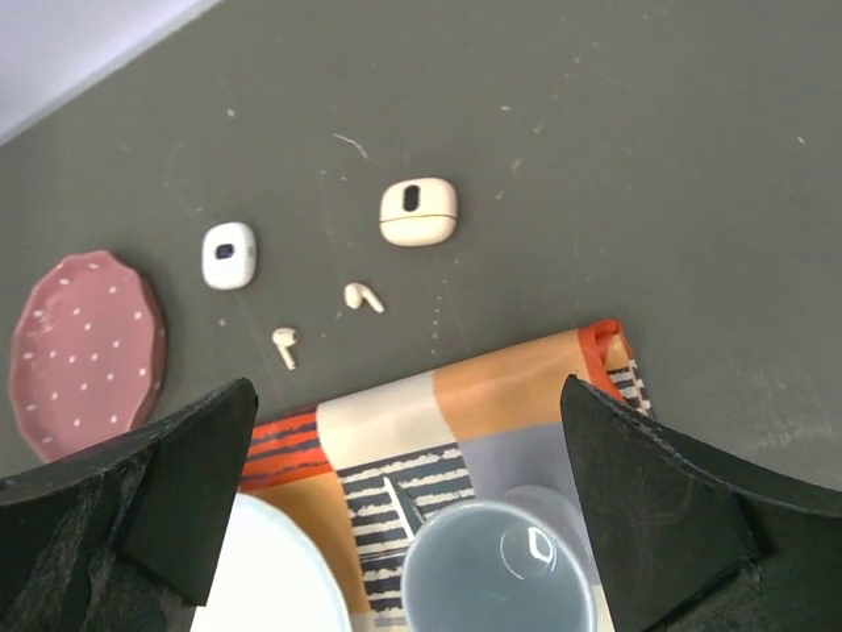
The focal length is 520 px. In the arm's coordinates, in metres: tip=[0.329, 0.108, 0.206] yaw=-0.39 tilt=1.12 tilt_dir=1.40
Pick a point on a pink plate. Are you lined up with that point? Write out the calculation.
Pink plate: at (88, 341)
Going straight down, the gripper lands at: (531, 406)
Gap right in the image ≈ -0.411 m
Gap up in the image ≈ 0.064 m
Image right, in the arm's axes = (cos(yaw), sin(yaw)) = (cos(-0.39), sin(-0.39)) = (0.925, -0.380)
Image up, in the arm's axes = (-sin(yaw), cos(yaw)) = (0.380, 0.925)
Move = gap right × image right + gap up × image up = -0.411 × (0.925, -0.380) + 0.064 × (0.380, 0.925) = (-0.356, 0.215) m
New position = tip + move = (0.329, 0.108) + (-0.356, 0.215) = (-0.027, 0.323) m
Length of the move = √((-0.356)² + 0.215²) = 0.416 m
Lined up (within 0.02 m)? 0.416 ≥ 0.02, so no
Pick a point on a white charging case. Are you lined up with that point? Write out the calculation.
White charging case: at (229, 246)
Going straight down, the gripper lands at: (531, 406)
Gap right in the image ≈ -0.229 m
Gap up in the image ≈ 0.126 m
Image right, in the arm's axes = (cos(yaw), sin(yaw)) = (cos(-0.39), sin(-0.39)) = (0.925, -0.380)
Image up, in the arm's axes = (-sin(yaw), cos(yaw)) = (0.380, 0.925)
Move = gap right × image right + gap up × image up = -0.229 × (0.925, -0.380) + 0.126 × (0.380, 0.925) = (-0.164, 0.204) m
New position = tip + move = (0.329, 0.108) + (-0.164, 0.204) = (0.165, 0.312) m
Length of the move = √((-0.164)² + 0.204²) = 0.262 m
Lined up (within 0.02 m)? 0.262 ≥ 0.02, so no
